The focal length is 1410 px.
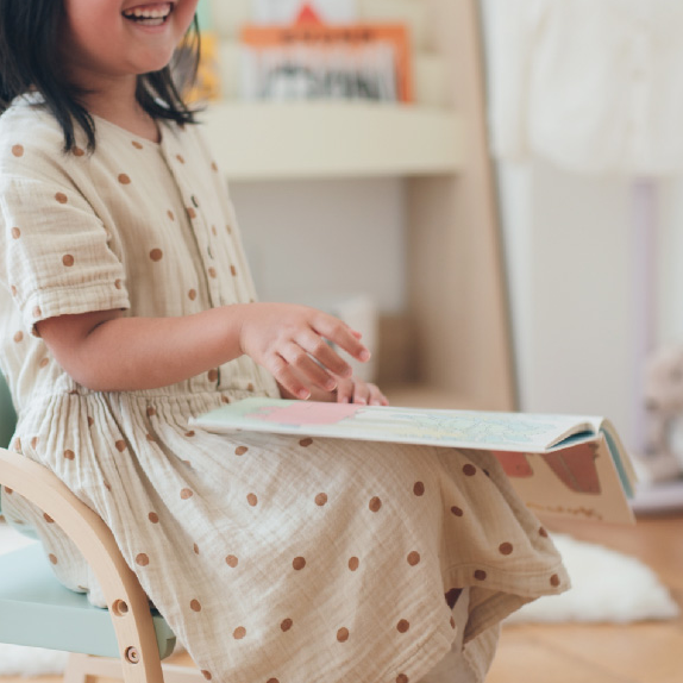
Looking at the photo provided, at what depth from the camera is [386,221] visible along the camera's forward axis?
9.79 ft

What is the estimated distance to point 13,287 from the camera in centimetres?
104

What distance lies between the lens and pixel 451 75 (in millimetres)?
2787

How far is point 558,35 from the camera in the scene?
2.54 meters

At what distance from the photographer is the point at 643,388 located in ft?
8.50

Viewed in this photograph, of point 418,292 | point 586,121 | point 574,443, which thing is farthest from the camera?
point 418,292

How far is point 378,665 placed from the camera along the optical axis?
1.01 metres

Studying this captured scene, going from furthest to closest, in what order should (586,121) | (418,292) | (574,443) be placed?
(418,292), (586,121), (574,443)

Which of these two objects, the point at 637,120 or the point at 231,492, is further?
the point at 637,120

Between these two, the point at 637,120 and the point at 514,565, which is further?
the point at 637,120

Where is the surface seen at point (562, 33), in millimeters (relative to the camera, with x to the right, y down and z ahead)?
(393, -549, 2543)

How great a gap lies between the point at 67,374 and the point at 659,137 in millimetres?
1689

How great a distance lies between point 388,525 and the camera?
39.9 inches

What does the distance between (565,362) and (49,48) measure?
178cm

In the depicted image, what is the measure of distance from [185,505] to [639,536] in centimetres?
139

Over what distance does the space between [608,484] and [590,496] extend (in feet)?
0.13

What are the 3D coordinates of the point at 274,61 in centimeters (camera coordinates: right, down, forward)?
(-13, -52, 262)

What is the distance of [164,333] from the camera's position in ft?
3.36

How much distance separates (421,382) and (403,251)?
284mm

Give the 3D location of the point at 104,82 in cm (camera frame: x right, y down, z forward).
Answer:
(-20, -22, 118)

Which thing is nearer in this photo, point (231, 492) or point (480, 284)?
point (231, 492)

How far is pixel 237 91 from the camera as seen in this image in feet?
8.56

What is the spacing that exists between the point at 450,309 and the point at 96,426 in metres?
1.83
